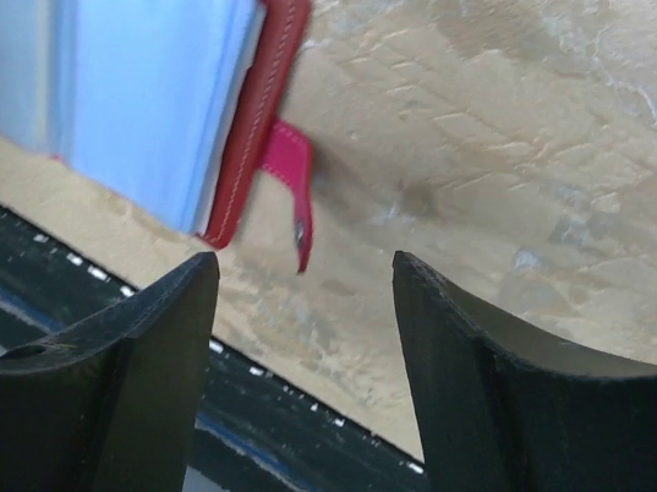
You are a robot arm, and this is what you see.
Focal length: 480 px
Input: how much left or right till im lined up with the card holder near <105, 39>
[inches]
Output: Left: 2.6in.
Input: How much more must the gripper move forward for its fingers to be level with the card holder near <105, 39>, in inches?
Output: 2.5in.
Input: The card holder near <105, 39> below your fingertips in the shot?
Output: No.
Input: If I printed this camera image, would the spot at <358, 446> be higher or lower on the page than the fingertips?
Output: Lower.
